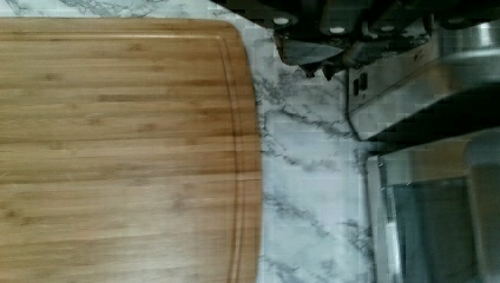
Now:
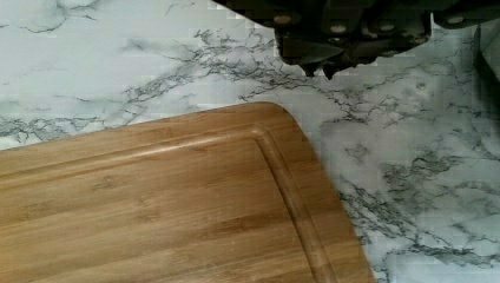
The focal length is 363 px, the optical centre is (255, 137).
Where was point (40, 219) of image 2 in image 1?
[102, 59]
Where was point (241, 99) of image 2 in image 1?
[213, 15]
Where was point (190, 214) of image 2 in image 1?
[178, 72]
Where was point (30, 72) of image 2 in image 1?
out of view
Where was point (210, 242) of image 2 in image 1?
[186, 87]
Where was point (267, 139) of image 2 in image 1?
[223, 43]
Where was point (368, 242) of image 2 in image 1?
[261, 104]
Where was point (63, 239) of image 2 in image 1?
[114, 71]
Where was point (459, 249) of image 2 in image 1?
[301, 115]
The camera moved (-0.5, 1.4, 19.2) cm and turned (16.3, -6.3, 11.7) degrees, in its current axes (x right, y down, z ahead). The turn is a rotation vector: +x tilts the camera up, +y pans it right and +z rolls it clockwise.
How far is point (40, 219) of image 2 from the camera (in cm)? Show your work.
Same point in image 1: (102, 59)
Lens distortion: small
Corrected for the turn = (102, 59) rotated by (-16.3, 6.3, -11.7) degrees = (147, 191)
Parallax in x = 147 - 40 = 107 px
Pixels from centre = 147 - 255 = -108 px
Depth = (focal length · move right - pixels from centre · move ahead) / parallax = (363 · (-0.5) - (-108) · 19.2) / 107 = (-181.5 - (-2073.6)) / 107 = 1892.1 / 107 = 17.7 cm
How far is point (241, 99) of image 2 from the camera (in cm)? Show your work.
Same point in image 1: (213, 15)
Lens distortion: small
Corrected for the turn = (213, 15) rotated by (-16.3, 6.3, -11.7) degrees = (242, 129)
Parallax in y = 129 - 99 = 30 px
Pixels from centre = 129 - 137 = -8 px
Depth = (focal length · move down - pixels from centre · move ahead) / parallax = (363 · 1.4 - (-8) · 19.2) / 30 = (508.2 - (-153.6)) / 30 = 661.8 / 30 = 22.1 cm
